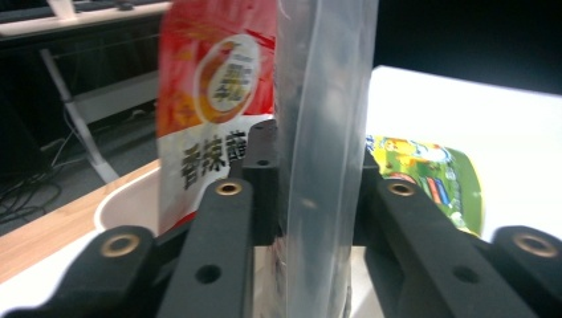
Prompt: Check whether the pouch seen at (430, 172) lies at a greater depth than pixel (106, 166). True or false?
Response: False.

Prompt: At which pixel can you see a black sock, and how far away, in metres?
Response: I don't see any black sock in this image.

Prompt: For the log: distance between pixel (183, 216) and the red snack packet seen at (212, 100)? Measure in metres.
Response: 0.077 m.

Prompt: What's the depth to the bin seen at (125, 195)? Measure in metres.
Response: 0.193 m.

